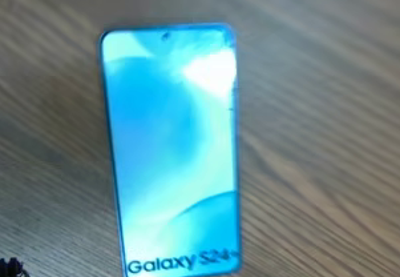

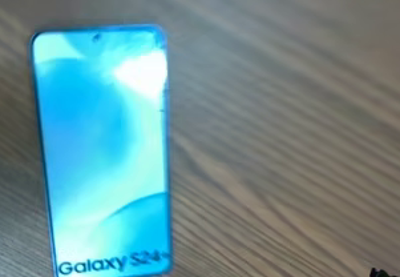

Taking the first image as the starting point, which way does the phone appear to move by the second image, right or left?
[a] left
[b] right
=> a
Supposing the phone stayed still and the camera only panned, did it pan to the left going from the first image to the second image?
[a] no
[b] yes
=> a
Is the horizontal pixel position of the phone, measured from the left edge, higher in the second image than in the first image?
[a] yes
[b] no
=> b
